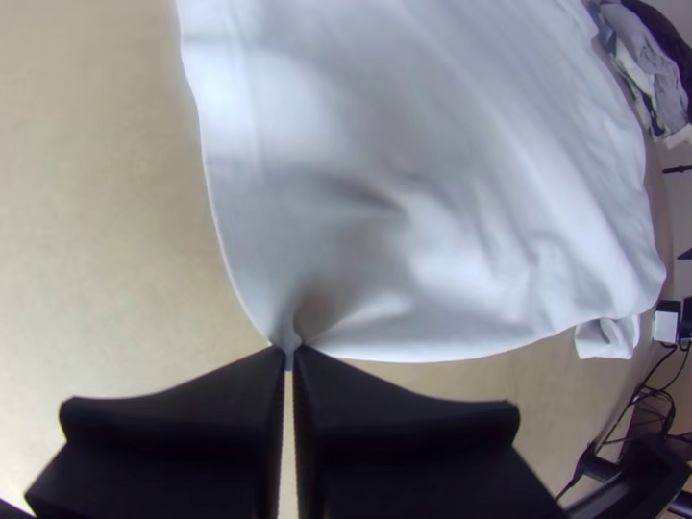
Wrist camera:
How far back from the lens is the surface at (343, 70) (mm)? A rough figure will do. 151 millimeters.
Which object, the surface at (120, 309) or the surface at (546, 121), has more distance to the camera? The surface at (546, 121).
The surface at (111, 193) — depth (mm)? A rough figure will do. 109 millimeters.
